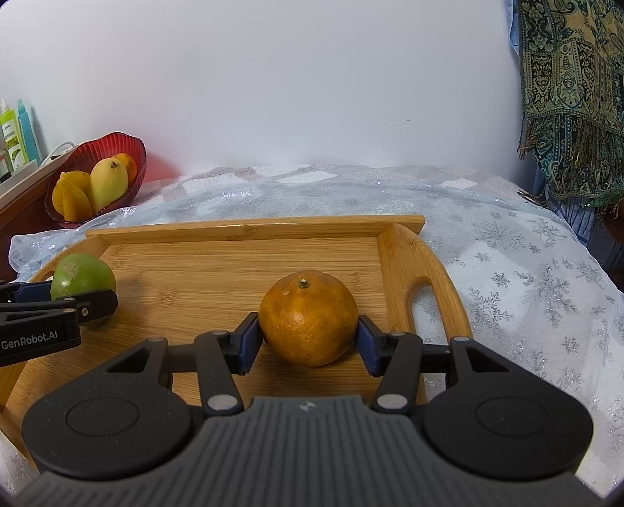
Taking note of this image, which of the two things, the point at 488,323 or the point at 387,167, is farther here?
the point at 387,167

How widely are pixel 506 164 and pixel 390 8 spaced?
15.08 inches

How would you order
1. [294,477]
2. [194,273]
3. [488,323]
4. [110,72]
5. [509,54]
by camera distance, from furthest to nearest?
[110,72]
[509,54]
[194,273]
[488,323]
[294,477]

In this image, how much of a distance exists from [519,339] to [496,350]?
24 mm

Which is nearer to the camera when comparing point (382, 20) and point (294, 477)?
point (294, 477)

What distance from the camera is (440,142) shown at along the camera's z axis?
0.487 meters

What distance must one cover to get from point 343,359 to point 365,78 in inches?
18.15

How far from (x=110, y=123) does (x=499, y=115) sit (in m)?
0.817

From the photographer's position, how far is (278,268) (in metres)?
0.233

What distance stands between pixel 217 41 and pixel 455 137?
1.571ft

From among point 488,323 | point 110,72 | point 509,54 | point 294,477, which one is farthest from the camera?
point 110,72

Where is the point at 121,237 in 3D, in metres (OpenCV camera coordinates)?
(-0.217, -0.012, 0.287)

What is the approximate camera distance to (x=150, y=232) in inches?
10.97

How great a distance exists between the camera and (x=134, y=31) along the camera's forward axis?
1.238 feet

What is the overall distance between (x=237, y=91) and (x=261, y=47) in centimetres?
9.6

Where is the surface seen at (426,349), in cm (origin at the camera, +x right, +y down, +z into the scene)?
(4.0, 3.4, 8.9)

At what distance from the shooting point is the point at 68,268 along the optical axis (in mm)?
161

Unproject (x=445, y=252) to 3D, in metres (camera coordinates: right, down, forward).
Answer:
(0.127, 0.004, 0.248)

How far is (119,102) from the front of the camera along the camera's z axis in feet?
1.539

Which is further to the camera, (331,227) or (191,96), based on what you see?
(191,96)

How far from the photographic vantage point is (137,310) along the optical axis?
0.205m

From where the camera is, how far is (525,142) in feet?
1.266

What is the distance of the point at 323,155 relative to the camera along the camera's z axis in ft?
1.737
